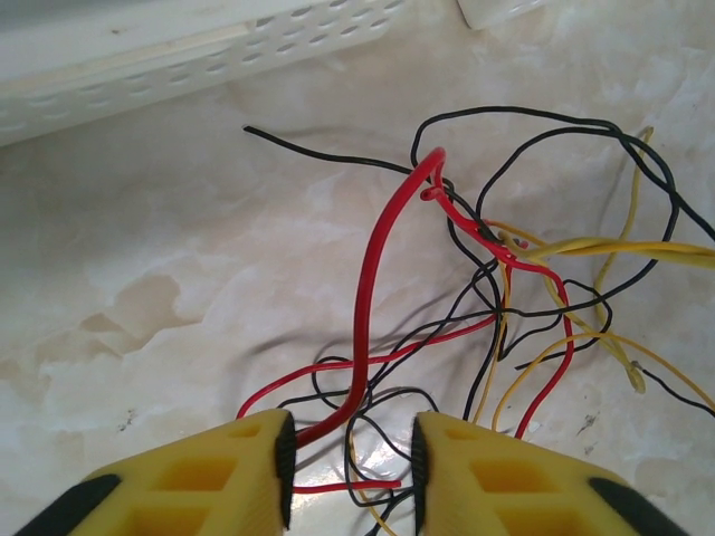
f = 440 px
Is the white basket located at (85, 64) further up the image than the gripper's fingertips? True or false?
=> true
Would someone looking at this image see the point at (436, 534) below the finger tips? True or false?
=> true
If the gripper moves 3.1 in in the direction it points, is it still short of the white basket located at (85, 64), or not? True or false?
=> false
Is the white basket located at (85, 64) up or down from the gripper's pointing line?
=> up
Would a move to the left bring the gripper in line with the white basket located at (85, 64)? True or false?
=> true
